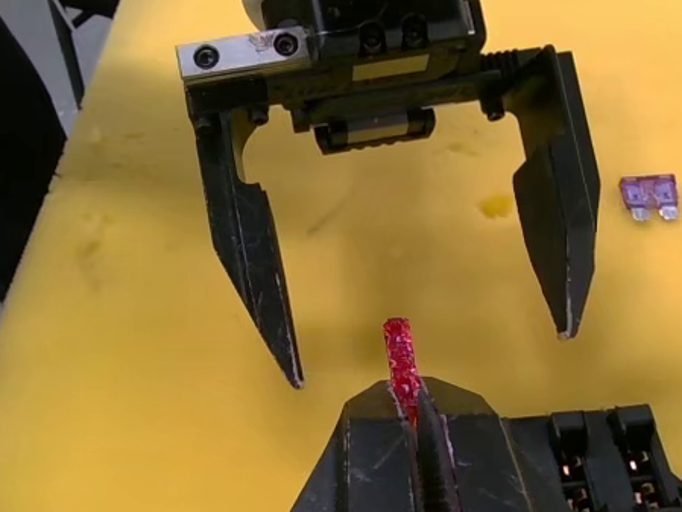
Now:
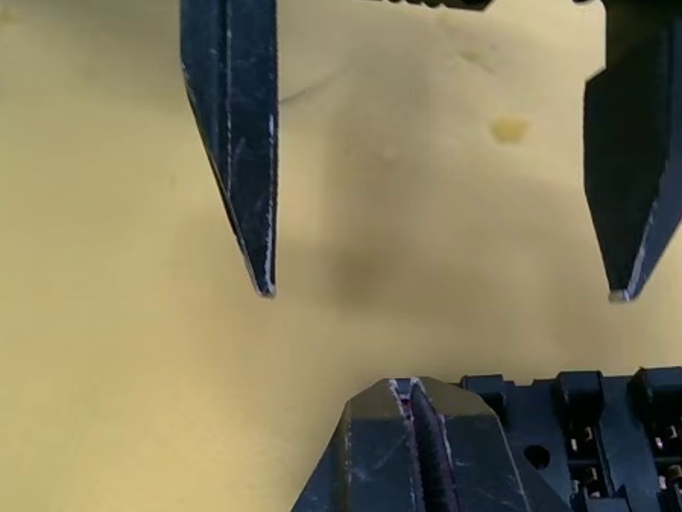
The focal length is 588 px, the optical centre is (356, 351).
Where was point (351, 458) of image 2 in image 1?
on the gripper
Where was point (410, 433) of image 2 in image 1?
on the gripper
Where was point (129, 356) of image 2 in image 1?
[224, 456]
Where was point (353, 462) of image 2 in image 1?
on the gripper
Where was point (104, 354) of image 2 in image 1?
[206, 458]
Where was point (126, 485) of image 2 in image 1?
out of view
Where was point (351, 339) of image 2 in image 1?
hidden
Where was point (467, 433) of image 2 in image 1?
on the gripper
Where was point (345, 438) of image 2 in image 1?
on the gripper
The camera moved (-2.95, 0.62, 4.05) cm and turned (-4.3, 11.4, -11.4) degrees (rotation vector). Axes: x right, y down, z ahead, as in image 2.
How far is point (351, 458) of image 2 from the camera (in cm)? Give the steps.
Same point in image 1: it moves with the camera, so can't triangulate
Estimated depth ~ 6.9 cm
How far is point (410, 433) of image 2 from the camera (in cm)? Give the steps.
Same point in image 1: it moves with the camera, so can't triangulate
Estimated depth ~ 7.4 cm
